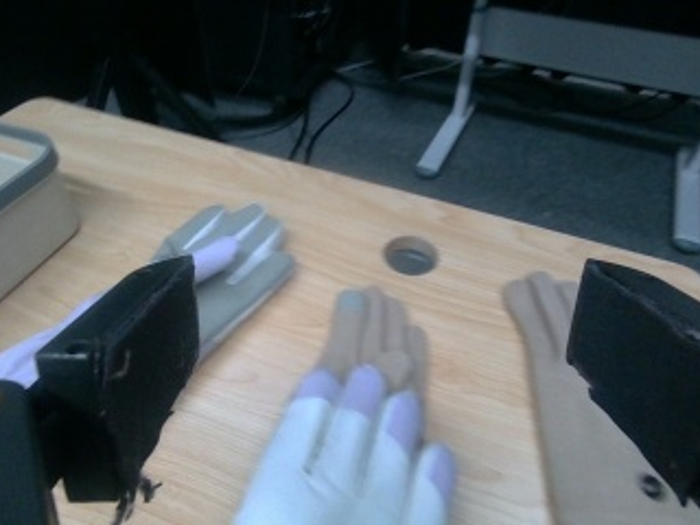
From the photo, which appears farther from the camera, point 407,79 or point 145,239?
point 407,79

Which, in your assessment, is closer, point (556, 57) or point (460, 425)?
point (460, 425)

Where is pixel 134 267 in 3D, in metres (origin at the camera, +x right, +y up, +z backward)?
(-0.191, -0.005, -0.416)

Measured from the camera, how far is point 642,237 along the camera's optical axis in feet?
4.39

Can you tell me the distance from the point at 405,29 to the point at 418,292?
156.0 cm

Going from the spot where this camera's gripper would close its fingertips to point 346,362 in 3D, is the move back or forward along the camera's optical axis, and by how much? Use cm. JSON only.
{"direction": "forward", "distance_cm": 23.2}

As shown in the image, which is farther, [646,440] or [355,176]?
[355,176]

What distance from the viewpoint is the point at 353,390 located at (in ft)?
0.96

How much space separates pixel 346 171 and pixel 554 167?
0.68m

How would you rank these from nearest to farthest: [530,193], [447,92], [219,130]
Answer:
[530,193]
[219,130]
[447,92]

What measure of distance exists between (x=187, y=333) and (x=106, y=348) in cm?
2.4

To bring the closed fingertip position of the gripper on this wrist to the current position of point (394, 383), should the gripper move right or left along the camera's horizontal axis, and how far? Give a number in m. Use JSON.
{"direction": "right", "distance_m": 0.024}

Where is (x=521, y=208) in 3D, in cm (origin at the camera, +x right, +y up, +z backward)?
(50.2, 15.7, -140.6)

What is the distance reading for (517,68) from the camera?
2.03 meters

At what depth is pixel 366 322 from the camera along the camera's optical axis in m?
0.37

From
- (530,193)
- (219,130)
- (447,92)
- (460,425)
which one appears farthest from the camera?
(447,92)

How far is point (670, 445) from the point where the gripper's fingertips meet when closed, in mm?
62

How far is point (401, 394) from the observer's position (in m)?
0.30

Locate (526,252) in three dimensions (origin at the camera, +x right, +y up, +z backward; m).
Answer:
(0.161, 0.009, -0.440)

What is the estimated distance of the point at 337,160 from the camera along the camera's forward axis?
5.112 feet

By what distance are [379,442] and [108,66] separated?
1461mm

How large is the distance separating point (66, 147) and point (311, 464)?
48.4cm

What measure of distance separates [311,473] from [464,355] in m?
0.16

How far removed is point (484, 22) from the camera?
4.841 feet

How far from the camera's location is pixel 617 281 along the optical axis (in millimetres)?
83

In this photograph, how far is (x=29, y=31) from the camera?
1.17 meters

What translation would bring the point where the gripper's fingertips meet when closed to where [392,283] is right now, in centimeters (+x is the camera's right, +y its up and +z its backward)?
(3.1, -1.2, -29.9)
